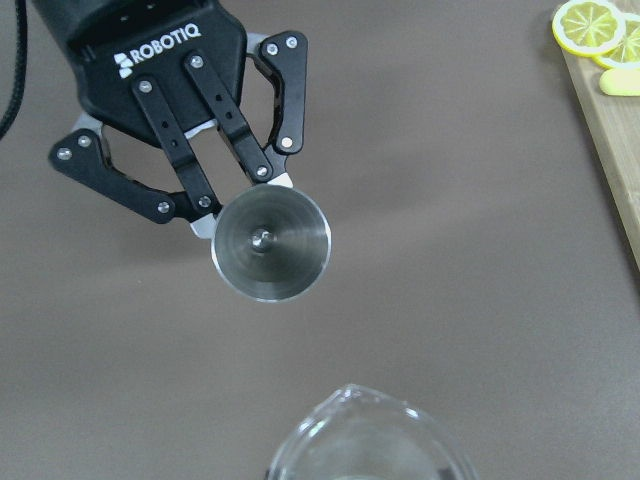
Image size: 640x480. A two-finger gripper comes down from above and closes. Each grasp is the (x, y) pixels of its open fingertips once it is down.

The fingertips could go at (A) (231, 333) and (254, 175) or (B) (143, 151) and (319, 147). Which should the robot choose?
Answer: A

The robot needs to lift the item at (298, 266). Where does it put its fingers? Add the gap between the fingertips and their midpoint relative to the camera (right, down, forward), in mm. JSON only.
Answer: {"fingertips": [[214, 302], [341, 207]], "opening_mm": 72, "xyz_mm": [-19, 7, 211]}

